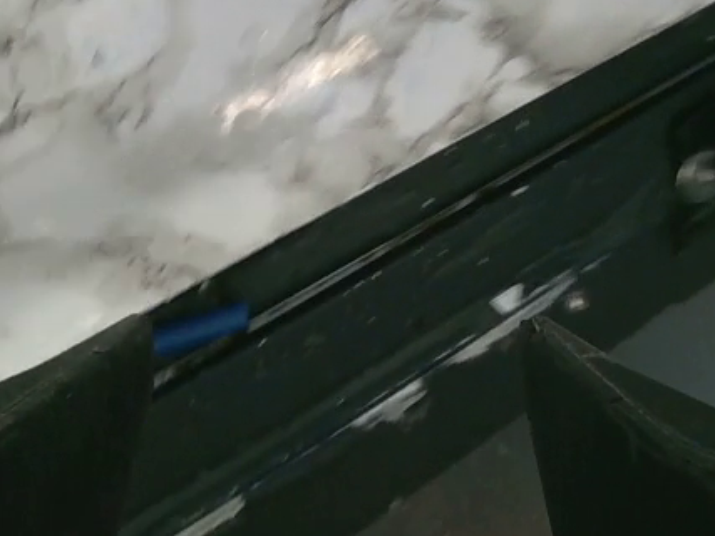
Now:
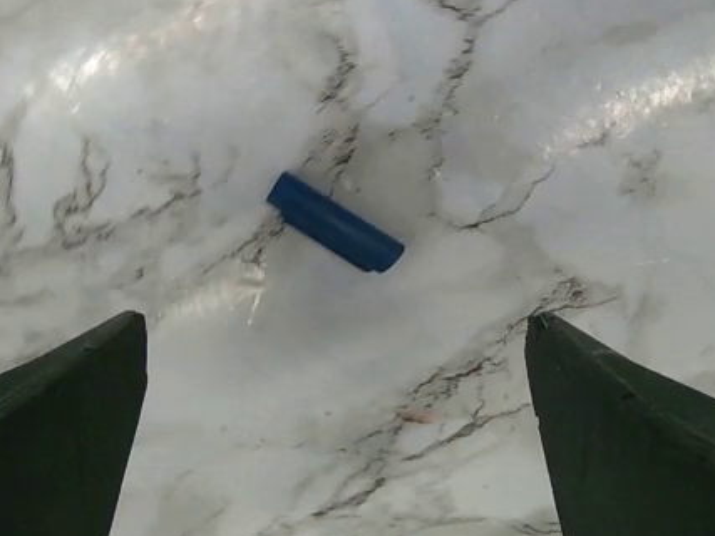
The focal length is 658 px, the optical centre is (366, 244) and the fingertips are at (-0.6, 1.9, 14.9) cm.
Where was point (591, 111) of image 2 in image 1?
out of view
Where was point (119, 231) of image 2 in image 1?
out of view
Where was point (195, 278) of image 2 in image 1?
out of view
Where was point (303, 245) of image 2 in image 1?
out of view
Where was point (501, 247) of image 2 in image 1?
out of view
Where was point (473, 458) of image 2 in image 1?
[21, 163]
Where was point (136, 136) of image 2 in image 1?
out of view
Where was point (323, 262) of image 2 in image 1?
out of view
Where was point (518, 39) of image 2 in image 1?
out of view
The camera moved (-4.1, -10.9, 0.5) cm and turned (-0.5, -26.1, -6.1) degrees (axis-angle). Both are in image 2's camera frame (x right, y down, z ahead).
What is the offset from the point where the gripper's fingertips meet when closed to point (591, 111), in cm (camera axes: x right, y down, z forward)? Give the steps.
Match in image 1: out of view, so can't triangulate
Depth ≈ 18.8 cm
Right of the camera = (x - centre x) · depth / focal length = (591 - 366) · 18.8 / 658 = 6.4 cm
Down from the camera = (y - centre y) · depth / focal length = (111 - 244) · 18.8 / 658 = -3.8 cm
Offset = (right, down, depth) - fingertips = (6.4, -3.8, 18.8) - (-0.6, 1.9, 14.9) = (7.0, -5.7, 3.9) cm
Between the fingers? no
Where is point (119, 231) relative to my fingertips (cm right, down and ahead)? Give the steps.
Match in image 1: out of view, so can't triangulate
Depth ≈ 20.0 cm
Right of the camera = (x - centre x) · depth / focal length = (119 - 366) · 20.0 / 658 = -7.5 cm
Down from the camera = (y - centre y) · depth / focal length = (231 - 244) · 20.0 / 658 = -0.4 cm
Offset = (right, down, depth) - fingertips = (-7.5, -0.4, 20.0) - (-0.6, 1.9, 14.9) = (-6.9, -2.3, 5.1) cm
Between the fingers? no
